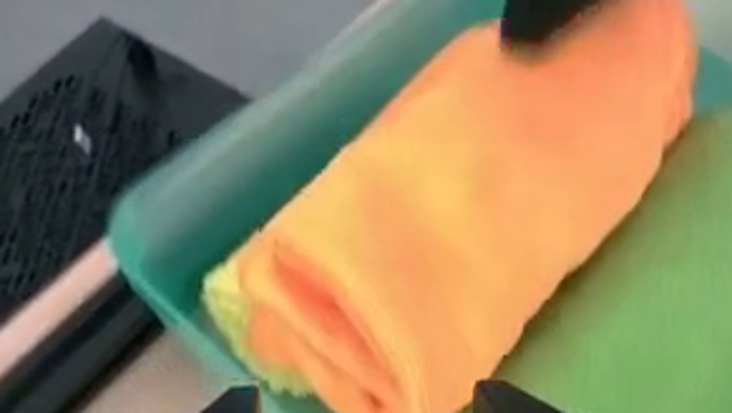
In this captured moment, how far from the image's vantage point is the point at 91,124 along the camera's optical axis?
0.679 metres

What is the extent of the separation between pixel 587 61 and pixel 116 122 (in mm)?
524

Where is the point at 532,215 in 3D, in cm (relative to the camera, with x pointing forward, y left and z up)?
(21.3, -4.2, -0.3)

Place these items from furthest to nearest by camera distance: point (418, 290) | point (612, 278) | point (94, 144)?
point (94, 144), point (612, 278), point (418, 290)

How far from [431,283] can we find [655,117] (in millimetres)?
88

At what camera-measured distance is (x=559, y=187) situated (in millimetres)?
219

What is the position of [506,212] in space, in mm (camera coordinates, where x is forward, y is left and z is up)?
(210, -35, -2)

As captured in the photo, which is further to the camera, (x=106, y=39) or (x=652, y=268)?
(x=106, y=39)

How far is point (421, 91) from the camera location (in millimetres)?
229

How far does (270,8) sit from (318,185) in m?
1.451

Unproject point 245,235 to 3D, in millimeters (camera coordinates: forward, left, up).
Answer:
(252, 38, -9)

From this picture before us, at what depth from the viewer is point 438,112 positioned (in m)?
0.220

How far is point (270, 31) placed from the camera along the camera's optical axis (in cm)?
156.7

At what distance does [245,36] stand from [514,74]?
1388 millimetres

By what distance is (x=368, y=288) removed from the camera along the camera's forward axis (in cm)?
19.2

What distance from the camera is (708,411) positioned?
21.4 centimetres

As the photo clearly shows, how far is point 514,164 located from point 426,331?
5.1 centimetres

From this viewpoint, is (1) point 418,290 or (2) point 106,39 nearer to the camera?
(1) point 418,290

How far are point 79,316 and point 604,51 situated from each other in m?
0.175

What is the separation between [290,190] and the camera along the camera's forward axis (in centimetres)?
26.0

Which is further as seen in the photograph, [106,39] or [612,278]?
[106,39]

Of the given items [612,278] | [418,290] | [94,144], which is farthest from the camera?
[94,144]

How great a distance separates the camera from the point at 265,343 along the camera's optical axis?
214mm
